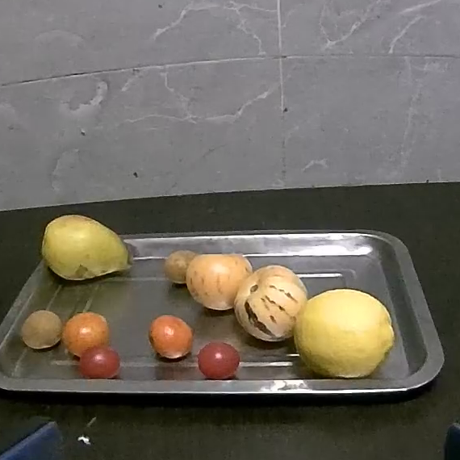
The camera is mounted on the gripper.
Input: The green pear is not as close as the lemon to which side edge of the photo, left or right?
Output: Right.
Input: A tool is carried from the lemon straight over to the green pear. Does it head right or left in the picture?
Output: Left.
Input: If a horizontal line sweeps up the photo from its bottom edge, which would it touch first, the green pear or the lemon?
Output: The lemon.
